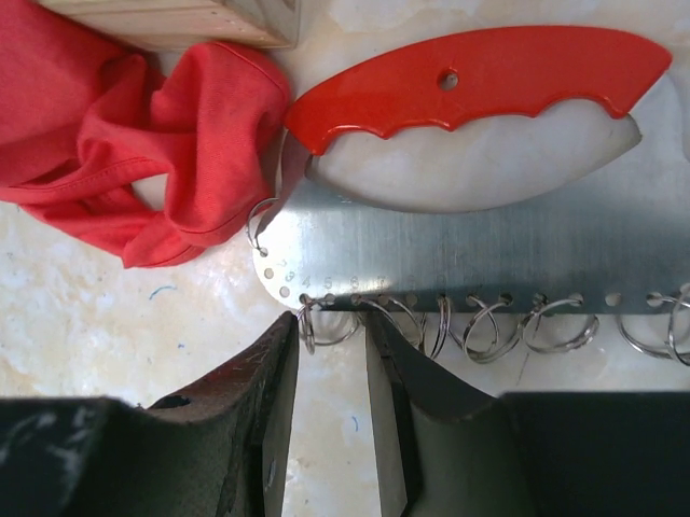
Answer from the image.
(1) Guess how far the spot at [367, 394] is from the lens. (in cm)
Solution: about 17.0 cm
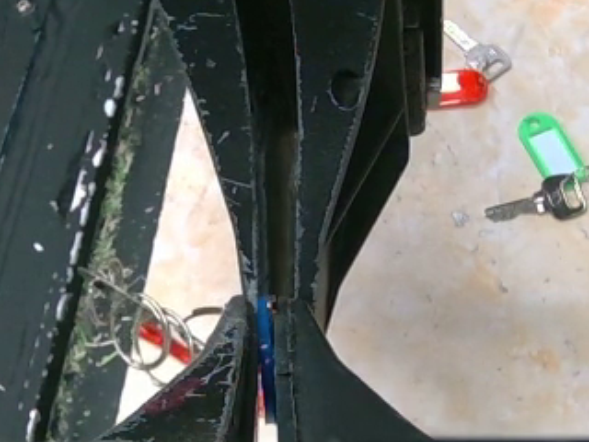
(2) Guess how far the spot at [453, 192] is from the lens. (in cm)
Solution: about 39.1 cm
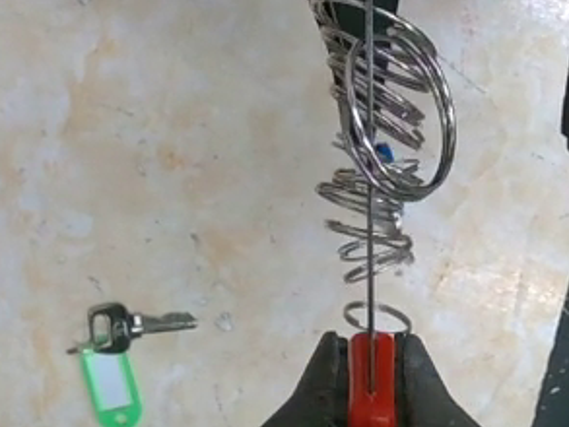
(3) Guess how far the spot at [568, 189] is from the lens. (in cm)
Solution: about 36.5 cm
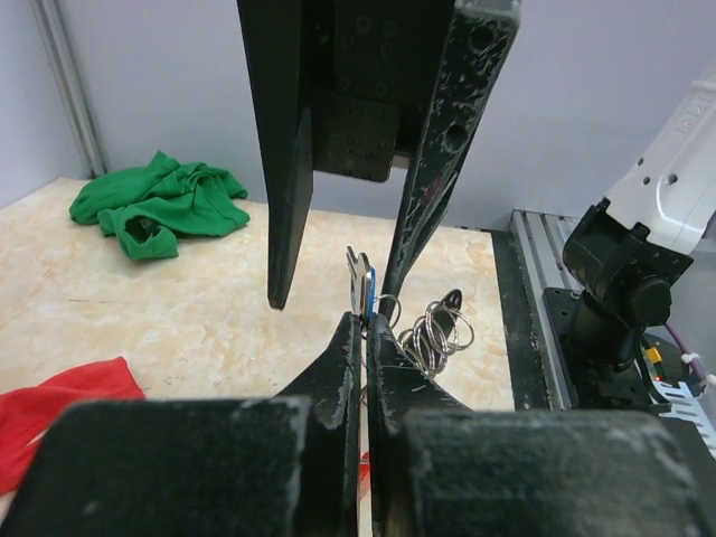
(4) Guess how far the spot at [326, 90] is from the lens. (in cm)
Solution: about 17.1 cm
